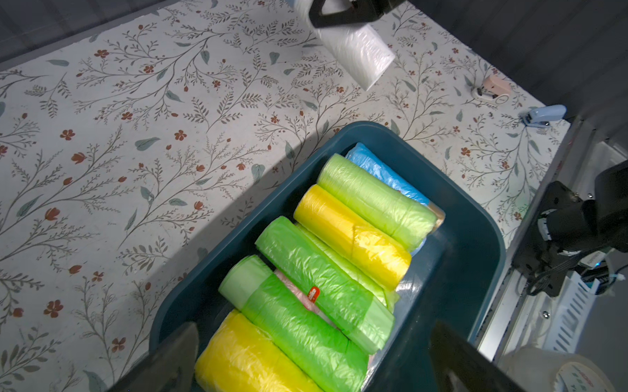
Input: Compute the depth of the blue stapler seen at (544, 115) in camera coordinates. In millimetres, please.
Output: 457
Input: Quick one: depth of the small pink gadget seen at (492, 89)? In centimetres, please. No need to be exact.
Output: 46
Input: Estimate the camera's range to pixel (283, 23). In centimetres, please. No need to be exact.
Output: 47
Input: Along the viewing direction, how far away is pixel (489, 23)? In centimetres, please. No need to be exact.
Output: 53
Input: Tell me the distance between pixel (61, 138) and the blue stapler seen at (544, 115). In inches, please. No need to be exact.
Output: 31
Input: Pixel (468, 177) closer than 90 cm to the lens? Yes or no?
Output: yes
